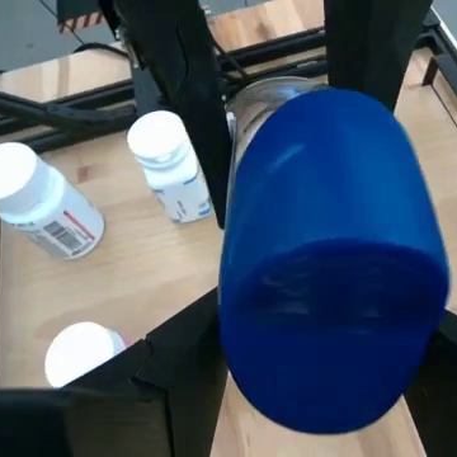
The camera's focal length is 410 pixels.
**Question:** how big is the blue bottle lengthwise
(Unit: mm) Leave out the unit.
**Answer:** 71

**Question:** width of the blue bottle (mm)? Leave out the unit.
**Answer:** 39

**Question:** Between the blue bottle and the cap seen at (10, 173), which is further from where the shot was taken?
**Answer:** cap

